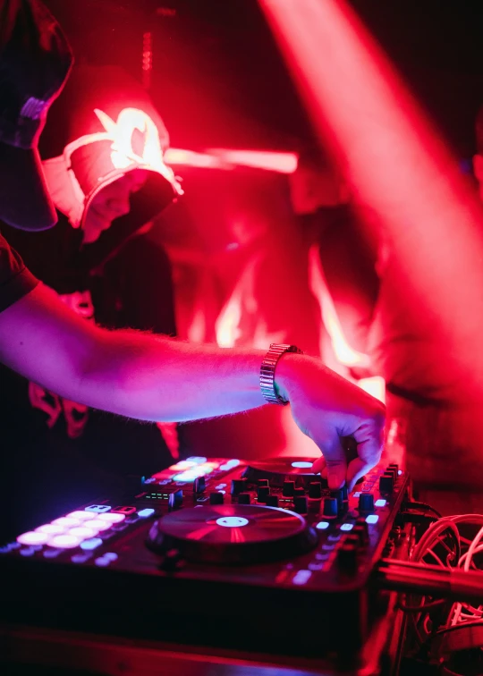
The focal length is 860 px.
Comparing the wristwatch at (x=271, y=369) with the turntable platter at (x=232, y=533), the object at greater depth is the wristwatch.
Looking through the camera, the spot at pixel (x=187, y=384) is about 936 millimeters away.
In this image, the depth of the spot at pixel (x=329, y=420) is roughly 866 millimeters.
The spot at pixel (x=76, y=379) is at a depth of 958 millimeters.
The estimated depth of the spot at pixel (x=27, y=459) from the camera is 1240 millimeters.
